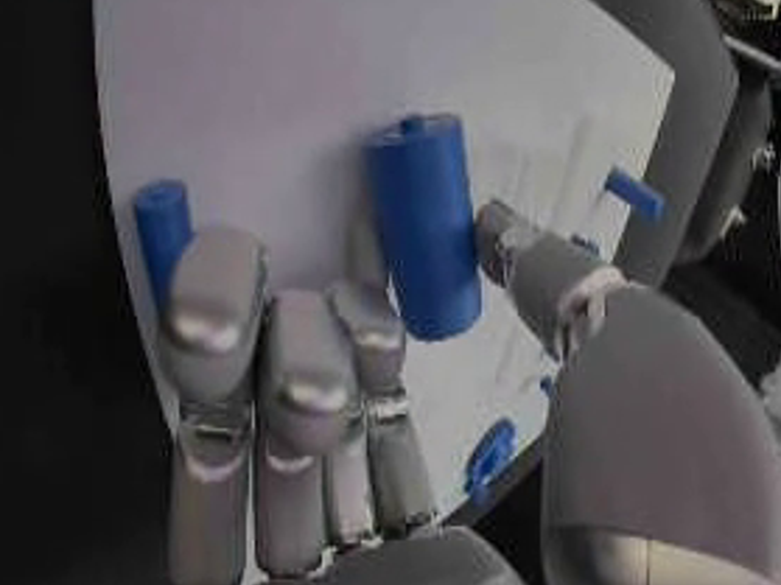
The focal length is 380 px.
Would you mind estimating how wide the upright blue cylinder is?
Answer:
32 mm
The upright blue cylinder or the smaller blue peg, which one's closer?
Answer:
the smaller blue peg
